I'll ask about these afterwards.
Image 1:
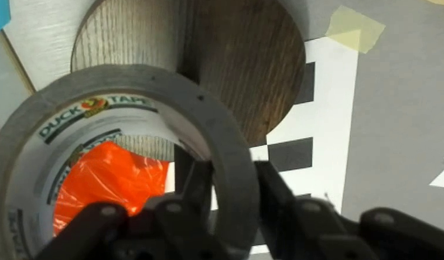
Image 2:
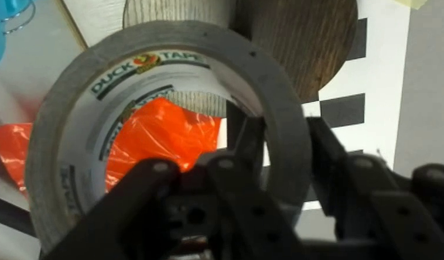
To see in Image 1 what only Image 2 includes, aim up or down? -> down
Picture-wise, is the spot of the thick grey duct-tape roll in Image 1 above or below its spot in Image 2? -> below
